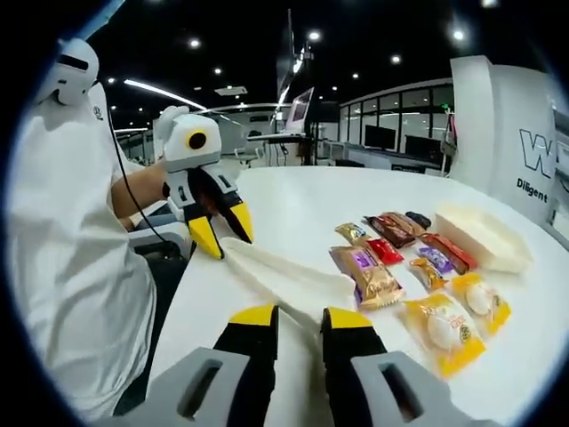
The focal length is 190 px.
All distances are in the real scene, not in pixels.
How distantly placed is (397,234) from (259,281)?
6.42 inches

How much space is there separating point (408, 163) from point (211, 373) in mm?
2553

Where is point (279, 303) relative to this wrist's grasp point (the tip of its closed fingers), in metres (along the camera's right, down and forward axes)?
(-0.024, 0.006, 0.004)

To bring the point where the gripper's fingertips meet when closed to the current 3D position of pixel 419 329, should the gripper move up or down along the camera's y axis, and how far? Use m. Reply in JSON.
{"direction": "down", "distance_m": 0.020}

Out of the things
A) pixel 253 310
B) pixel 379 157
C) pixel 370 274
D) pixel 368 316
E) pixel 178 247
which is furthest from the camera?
pixel 379 157

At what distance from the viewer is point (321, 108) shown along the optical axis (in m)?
2.288

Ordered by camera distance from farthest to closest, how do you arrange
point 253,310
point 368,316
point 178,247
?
point 178,247, point 368,316, point 253,310

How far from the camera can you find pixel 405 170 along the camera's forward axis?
6.624ft

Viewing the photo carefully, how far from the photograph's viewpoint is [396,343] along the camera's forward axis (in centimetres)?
9.3

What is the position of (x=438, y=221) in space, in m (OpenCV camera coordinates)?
(0.202, -0.002, 0.210)

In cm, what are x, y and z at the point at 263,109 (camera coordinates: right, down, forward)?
(-97.2, -336.6, 479.9)

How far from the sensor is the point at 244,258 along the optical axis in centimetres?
17.5

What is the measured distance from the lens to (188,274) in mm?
154

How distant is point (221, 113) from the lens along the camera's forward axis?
180.34 inches

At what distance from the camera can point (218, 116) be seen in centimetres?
452.3

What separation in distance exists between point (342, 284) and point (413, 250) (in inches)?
4.46

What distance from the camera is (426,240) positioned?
199mm

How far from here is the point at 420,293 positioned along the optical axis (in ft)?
0.427

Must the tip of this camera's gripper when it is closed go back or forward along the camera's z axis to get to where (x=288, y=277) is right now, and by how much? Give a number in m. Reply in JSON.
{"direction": "forward", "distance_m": 0.027}

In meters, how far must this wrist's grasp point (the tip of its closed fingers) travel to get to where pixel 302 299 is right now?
0.009

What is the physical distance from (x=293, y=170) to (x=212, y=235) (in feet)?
1.657

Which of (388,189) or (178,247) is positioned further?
(388,189)

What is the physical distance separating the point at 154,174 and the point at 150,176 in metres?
0.011

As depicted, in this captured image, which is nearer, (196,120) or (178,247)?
(196,120)

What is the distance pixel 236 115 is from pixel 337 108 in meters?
3.791

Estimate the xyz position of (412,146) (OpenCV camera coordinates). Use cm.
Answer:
(207.3, -135.9, 265.9)

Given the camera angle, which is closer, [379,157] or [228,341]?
[228,341]
